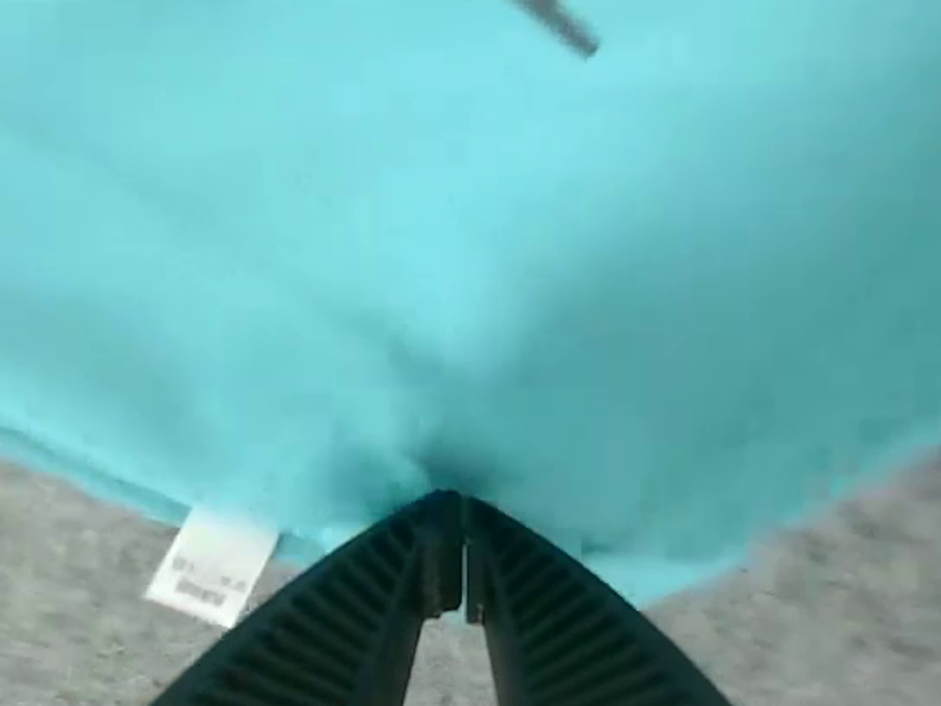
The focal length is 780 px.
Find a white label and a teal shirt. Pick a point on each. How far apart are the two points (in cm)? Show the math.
White label: at (210, 564), depth ≈ 16.9 cm
Teal shirt: at (637, 253), depth ≈ 12.3 cm
Offset in the image plane ≈ 10.4 cm
Depth offset = 16.9 - 12.3 = 4.6 cm
Distance = sqrt(offset in the image plane^2 + depth offset^2) = sqrt(10.4^2 + 4.6^2) = 11.4 cm
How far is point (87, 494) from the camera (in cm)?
15.7
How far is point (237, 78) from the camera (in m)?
0.119
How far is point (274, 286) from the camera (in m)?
0.130
